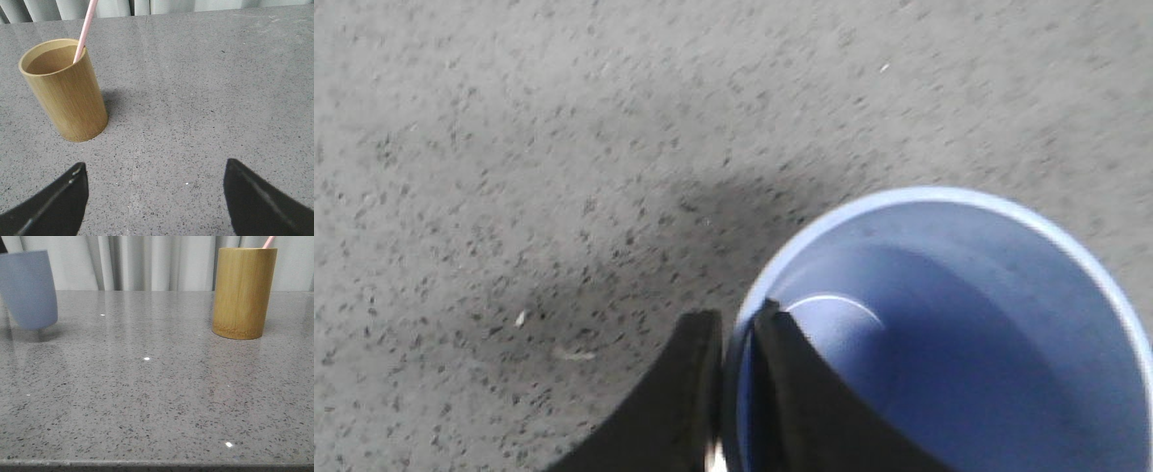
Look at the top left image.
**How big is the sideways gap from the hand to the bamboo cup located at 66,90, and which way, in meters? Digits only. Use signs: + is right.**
-0.111

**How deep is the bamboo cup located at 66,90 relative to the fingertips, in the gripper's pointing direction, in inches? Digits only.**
7.2

